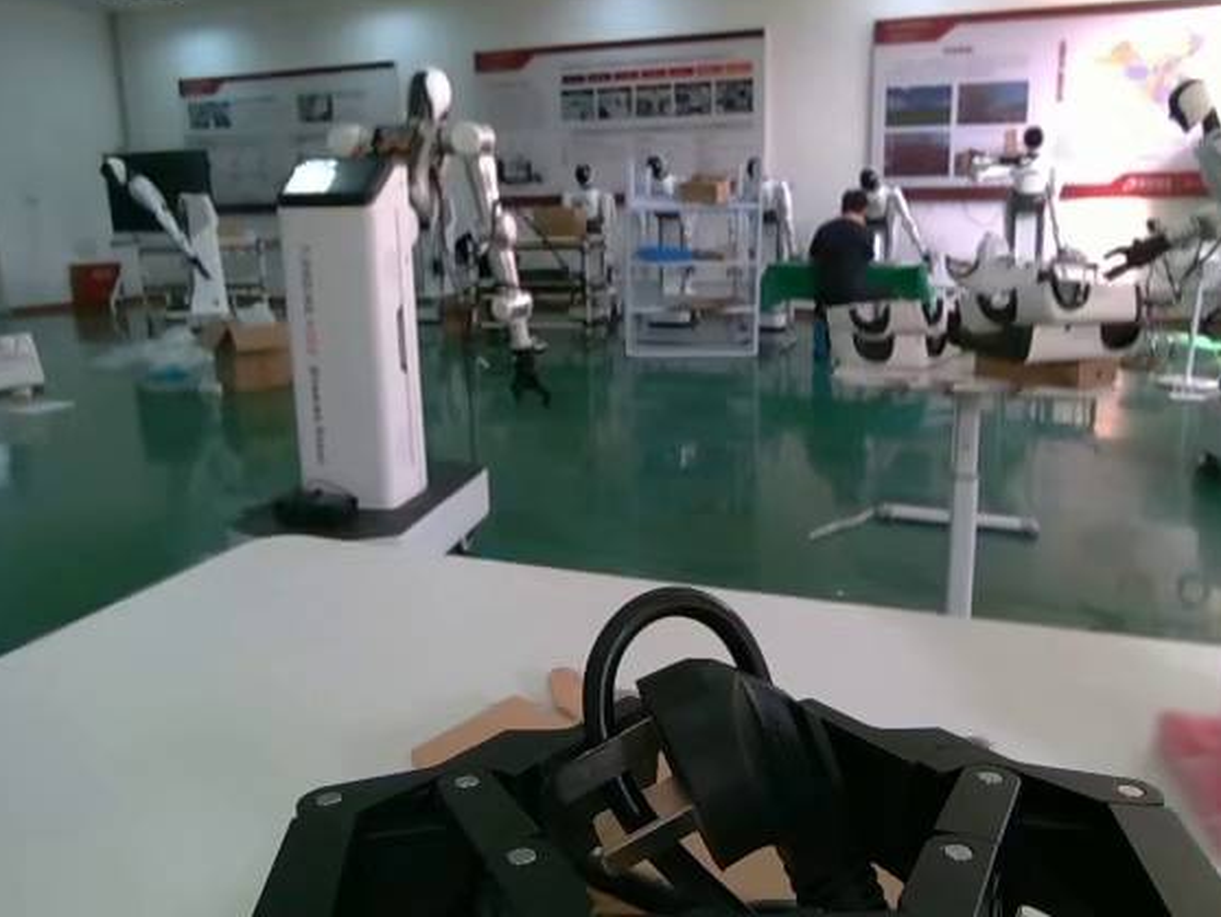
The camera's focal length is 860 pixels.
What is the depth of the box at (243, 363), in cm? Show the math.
Actual span ≈ 40.2 cm
Edge pixels: (243, 324), (243, 390)
Span in the image = 390 - 324 = 66 px
Depth = focal length · actual span / span in the image = 860 · 40.2 / 66 = 523.8 cm
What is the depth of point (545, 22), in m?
6.884
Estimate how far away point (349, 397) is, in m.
2.259
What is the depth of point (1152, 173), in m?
6.259
